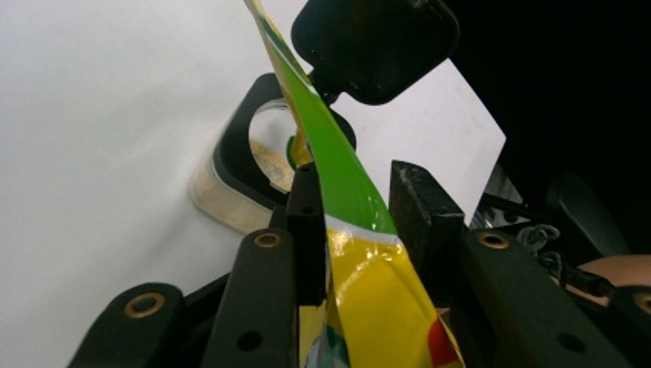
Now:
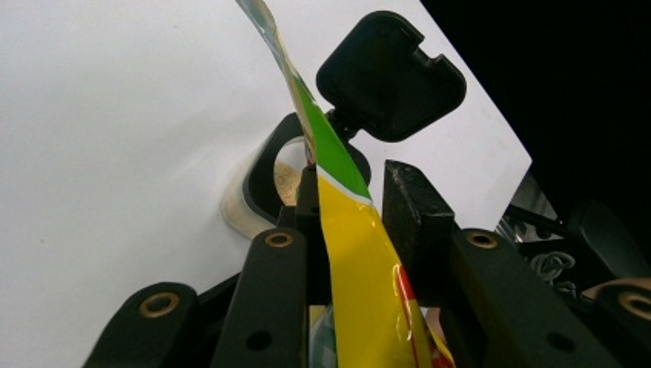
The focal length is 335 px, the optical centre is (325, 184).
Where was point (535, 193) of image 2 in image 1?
[501, 179]
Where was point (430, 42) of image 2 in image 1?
hidden
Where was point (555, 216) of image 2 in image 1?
[521, 200]
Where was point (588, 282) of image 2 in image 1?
[568, 253]
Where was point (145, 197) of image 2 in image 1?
[96, 180]
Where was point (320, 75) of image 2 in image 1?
[295, 29]
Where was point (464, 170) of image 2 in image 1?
[443, 148]
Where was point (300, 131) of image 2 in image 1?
[275, 93]
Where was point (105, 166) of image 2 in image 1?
[44, 146]
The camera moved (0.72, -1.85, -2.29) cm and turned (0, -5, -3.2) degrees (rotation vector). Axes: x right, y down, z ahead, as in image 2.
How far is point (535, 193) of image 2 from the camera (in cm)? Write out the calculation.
Same point in image 1: (501, 179)
Lens distortion: small
With the camera's turn undone = (501, 179) rotated by (0, 5, 3.2) degrees = (540, 190)
Parallax in x = 540 - 535 = 5 px, too small to triangulate
Depth ≈ 146.8 cm
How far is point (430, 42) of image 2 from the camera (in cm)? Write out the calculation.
Same point in image 1: hidden, so can't triangulate
Depth ≈ 43.4 cm
